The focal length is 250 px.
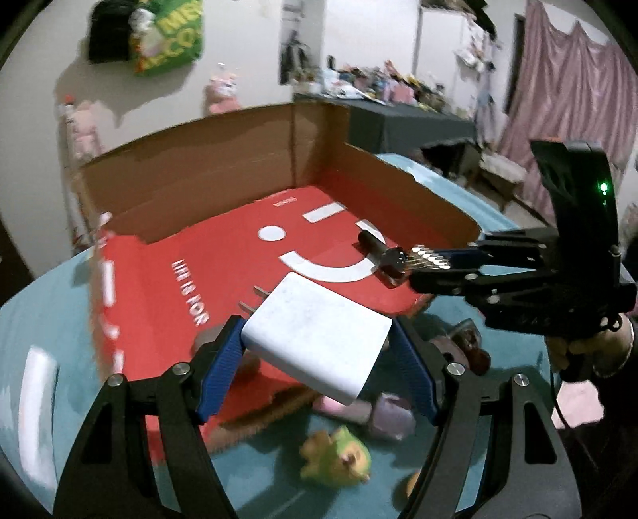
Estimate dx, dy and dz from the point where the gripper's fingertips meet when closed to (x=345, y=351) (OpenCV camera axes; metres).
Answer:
(0.012, 0.005, -0.034)

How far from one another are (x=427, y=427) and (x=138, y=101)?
4.413ft

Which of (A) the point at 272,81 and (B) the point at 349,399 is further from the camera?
(A) the point at 272,81

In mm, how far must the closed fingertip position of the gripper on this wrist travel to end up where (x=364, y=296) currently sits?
115

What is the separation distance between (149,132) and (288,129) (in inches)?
39.92

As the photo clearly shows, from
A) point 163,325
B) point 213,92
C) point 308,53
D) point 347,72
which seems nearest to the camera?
point 163,325

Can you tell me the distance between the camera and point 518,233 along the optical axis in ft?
0.534

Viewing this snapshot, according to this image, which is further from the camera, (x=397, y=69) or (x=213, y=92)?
(x=397, y=69)

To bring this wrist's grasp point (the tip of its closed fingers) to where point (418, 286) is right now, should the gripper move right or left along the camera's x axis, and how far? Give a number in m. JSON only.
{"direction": "right", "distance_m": 0.072}

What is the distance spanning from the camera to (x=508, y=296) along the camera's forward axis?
0.104 m

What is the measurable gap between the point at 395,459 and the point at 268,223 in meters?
0.290

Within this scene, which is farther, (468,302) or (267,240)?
(267,240)

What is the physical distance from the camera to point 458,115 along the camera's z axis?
140.1cm

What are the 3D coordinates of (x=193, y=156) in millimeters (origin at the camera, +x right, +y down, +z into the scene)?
(-145, -116, 248)

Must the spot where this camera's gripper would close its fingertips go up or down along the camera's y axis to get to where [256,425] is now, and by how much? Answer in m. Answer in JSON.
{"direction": "down", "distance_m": 0.063}

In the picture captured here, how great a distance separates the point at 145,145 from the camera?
20.0 cm

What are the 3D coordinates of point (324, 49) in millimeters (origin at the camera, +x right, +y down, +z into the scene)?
(49, -1239, 1108)

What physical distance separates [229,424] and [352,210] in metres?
0.301

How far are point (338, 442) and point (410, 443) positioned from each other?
0.067 m

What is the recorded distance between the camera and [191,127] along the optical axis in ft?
0.736

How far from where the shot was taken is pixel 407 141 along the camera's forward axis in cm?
101.5

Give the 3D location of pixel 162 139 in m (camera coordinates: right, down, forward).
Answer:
(-0.169, -0.127, 0.210)

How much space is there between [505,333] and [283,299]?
0.253 metres

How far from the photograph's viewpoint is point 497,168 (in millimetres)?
1748

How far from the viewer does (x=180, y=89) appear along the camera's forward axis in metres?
0.825

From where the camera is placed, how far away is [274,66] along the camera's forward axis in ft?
3.390

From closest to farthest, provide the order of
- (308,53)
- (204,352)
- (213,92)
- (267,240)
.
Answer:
(204,352) → (267,240) → (213,92) → (308,53)
